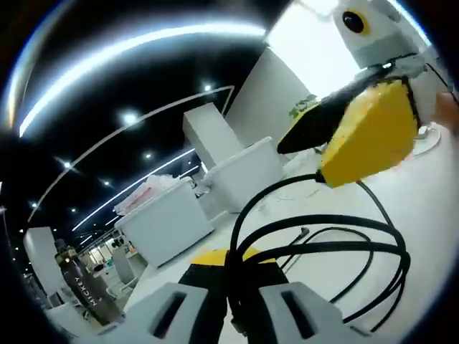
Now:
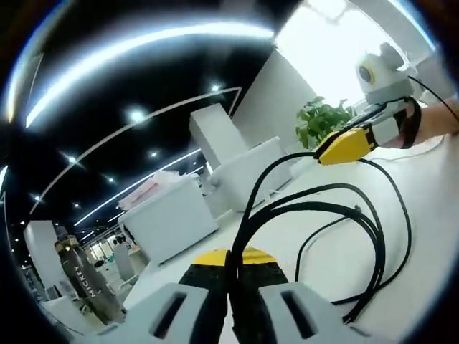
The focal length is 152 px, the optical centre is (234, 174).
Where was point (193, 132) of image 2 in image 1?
[186, 133]
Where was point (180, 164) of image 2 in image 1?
[175, 164]
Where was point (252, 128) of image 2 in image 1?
[245, 127]
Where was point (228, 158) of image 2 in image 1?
[222, 158]
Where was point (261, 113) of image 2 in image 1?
[254, 111]
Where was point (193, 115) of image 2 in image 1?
[186, 115]
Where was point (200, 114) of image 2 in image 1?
[193, 114]
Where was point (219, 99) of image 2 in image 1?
[212, 98]
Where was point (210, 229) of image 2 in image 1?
[205, 231]
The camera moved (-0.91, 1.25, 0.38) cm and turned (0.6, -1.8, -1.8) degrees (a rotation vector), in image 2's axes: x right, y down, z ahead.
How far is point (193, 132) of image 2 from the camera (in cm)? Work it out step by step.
In image 1: (186, 133)
Lens distortion: small
Corrected for the turn = (186, 133) rotated by (-0.6, 1.8, 1.8) degrees = (193, 134)
Parallax in y = 134 - 132 = 2 px, too small to triangulate
Depth ~ 351.8 cm
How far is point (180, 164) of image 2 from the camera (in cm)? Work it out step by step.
In image 1: (175, 164)
Lens distortion: small
Corrected for the turn = (175, 164) rotated by (-0.6, 1.8, 1.8) degrees = (181, 164)
Parallax in x = 181 - 180 = 1 px, too small to triangulate
Depth ~ 518.3 cm
